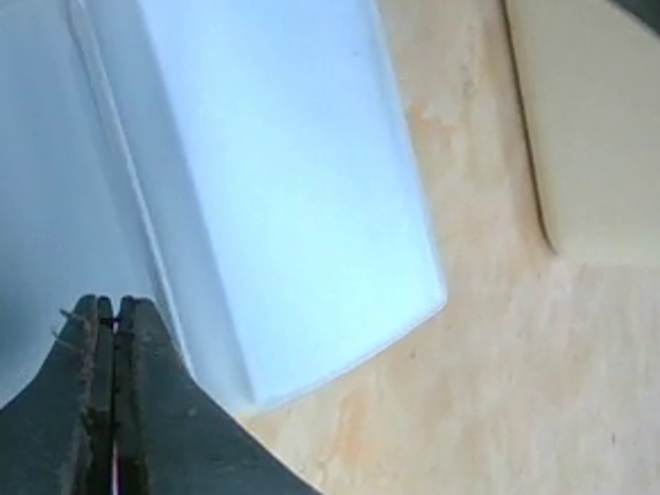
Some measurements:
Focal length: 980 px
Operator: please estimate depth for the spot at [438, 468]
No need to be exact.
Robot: 33 cm.
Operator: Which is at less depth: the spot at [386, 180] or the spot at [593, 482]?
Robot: The spot at [386, 180].
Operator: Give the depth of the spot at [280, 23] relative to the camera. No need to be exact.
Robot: 19 cm.
